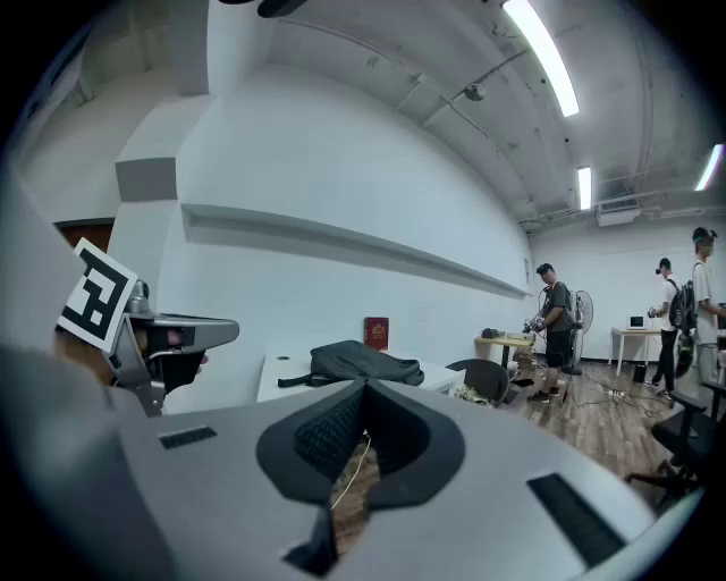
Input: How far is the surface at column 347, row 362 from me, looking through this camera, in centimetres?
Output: The camera is 66.5 cm from the surface at column 347, row 362.
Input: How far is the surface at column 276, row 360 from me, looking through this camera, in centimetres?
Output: Depth: 76.8 cm.
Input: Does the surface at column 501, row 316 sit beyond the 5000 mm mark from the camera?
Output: no
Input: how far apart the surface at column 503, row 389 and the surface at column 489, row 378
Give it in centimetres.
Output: Roughly 14.3 cm in a straight line.
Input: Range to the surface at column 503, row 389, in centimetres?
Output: Roughly 87.9 cm.
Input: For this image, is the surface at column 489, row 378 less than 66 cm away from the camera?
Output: no
